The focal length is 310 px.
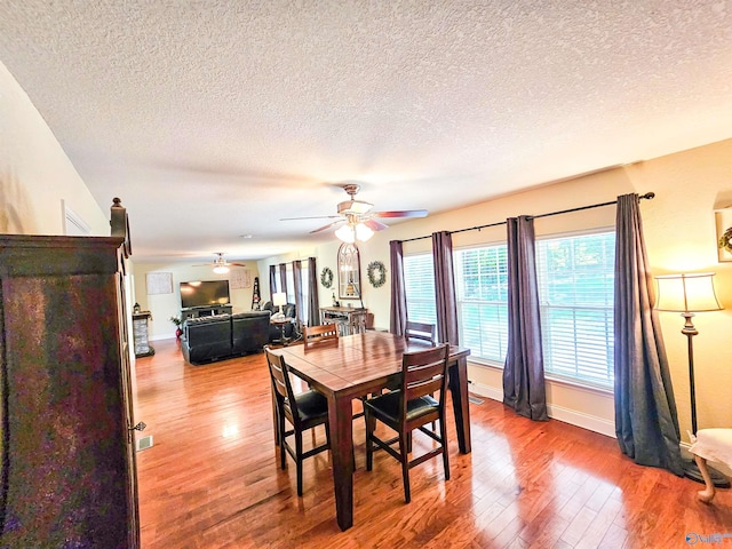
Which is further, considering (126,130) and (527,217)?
(527,217)

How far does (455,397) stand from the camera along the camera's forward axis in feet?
8.70

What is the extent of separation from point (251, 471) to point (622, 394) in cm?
311

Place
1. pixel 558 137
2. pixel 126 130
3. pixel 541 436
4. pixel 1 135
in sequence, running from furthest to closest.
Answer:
pixel 541 436 → pixel 558 137 → pixel 126 130 → pixel 1 135

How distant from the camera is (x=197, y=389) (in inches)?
180

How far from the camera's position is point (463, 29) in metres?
1.05

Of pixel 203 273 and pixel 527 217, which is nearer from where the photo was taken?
pixel 527 217

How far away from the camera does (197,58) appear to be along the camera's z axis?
3.64 feet

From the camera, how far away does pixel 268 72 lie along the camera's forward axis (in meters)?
1.21

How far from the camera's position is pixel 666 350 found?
2.46m

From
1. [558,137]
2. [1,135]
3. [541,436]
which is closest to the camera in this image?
[1,135]

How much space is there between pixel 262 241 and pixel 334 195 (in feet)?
12.3

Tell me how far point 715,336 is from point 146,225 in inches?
222

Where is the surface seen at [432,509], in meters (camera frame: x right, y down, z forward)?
(0.43, 1.52, 2.02)

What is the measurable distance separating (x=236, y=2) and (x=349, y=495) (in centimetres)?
241

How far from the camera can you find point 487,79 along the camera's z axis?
133 centimetres

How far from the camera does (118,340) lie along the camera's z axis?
2.77 feet

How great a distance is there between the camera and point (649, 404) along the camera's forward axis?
2.42 meters

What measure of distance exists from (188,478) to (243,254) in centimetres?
695

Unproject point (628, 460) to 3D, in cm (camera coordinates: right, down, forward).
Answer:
(207, 146, 246)

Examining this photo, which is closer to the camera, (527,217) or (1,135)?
(1,135)

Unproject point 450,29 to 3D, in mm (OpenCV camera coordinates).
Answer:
(281, -819, 1041)

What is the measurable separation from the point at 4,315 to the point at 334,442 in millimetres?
1707
